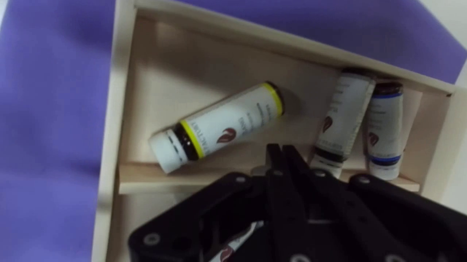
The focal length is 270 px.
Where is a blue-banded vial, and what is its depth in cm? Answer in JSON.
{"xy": [385, 127], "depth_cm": 20.6}
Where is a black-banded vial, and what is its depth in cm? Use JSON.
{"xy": [340, 116], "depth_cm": 18.7}
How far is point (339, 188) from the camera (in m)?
0.110
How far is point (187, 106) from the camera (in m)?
0.155
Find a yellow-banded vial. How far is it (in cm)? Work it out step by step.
Location: (232, 122)
Opposite edges: (154, 154), (282, 98)
Size in pixels = √((282 − 154)² + (154 − 98)²) = 140 px
Physical size ≈ 8.2 cm
Distance from the camera = focal length × physical size ÷ size in pixels = 270 × 8.2 ÷ 140 = 15.8 cm
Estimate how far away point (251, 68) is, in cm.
16.5
